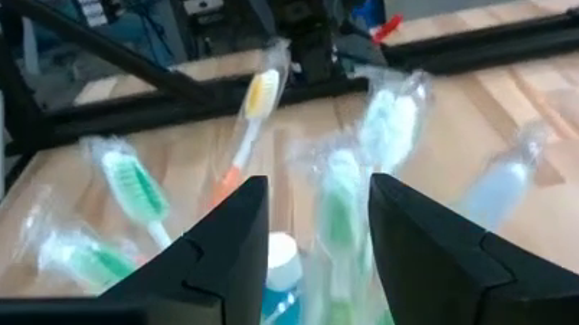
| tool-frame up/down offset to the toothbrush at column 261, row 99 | Down by 29 millimetres |
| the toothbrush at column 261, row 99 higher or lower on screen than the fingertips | Higher |
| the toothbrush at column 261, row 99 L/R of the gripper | Left |
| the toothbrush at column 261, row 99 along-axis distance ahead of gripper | 163 millimetres |
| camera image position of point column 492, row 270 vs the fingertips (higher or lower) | Lower |
